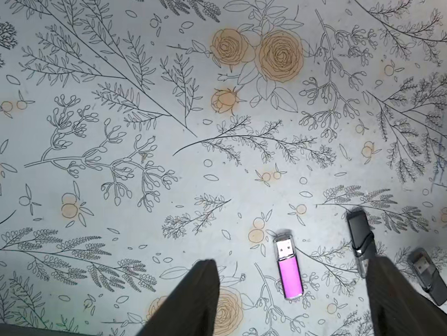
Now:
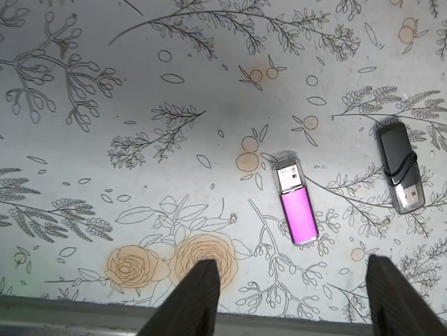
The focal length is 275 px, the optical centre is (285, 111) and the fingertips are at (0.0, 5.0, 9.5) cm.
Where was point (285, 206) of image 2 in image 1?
[280, 269]
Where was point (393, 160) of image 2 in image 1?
[358, 237]
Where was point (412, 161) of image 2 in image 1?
[370, 239]
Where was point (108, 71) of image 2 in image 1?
[170, 172]
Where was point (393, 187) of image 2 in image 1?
[357, 257]
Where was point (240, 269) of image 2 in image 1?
[244, 317]
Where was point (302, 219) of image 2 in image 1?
[292, 280]
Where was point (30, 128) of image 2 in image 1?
[113, 209]
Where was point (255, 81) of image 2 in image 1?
[265, 180]
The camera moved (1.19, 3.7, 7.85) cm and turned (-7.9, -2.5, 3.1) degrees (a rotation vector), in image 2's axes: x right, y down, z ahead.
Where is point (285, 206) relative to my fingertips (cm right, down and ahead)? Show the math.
In image 1: (280, 269)
Lens distortion: small, but non-square pixels can throw off triangulation
Depth ~ 15.7 cm
Right of the camera ~ 0.0 cm
Down from the camera ~ 5.1 cm
Offset = (right, down, depth) - fingertips = (0.0, 5.1, 15.7) - (0.0, 5.0, 9.5) = (0.0, 0.1, 6.2) cm
Between the fingers? no
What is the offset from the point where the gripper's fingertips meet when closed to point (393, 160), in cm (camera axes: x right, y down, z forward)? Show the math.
In image 1: (358, 237)
Lens distortion: small, but non-square pixels can throw off triangulation
Depth ~ 16.3 cm
Right of the camera ~ 6.4 cm
Down from the camera ~ 2.7 cm
Offset = (right, down, depth) - fingertips = (6.4, 2.7, 16.3) - (0.0, 5.0, 9.5) = (6.4, -2.3, 6.8) cm
Between the fingers? no
